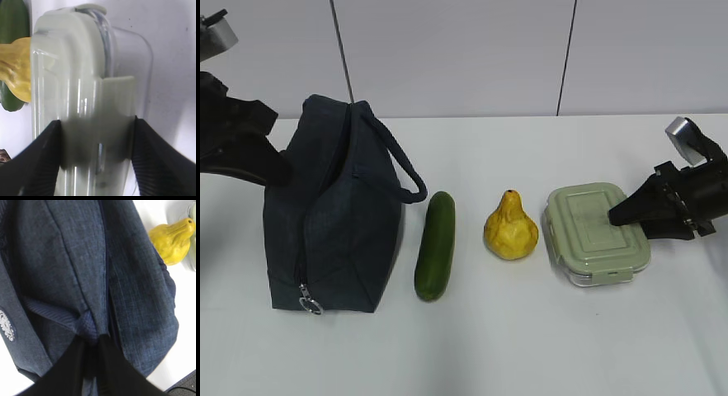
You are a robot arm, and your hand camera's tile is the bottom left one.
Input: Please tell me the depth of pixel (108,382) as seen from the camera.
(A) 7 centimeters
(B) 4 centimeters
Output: A
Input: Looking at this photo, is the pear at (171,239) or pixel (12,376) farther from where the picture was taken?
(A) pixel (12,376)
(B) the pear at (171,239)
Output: B
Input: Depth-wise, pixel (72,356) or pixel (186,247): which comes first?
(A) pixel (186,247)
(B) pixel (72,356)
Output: B
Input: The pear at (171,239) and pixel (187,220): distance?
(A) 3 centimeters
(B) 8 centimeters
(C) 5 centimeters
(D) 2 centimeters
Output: A
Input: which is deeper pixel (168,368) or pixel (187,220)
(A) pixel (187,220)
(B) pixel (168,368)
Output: B
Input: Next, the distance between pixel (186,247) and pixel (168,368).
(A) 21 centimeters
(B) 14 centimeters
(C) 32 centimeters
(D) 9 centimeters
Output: A
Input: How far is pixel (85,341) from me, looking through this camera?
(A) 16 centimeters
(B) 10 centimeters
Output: B
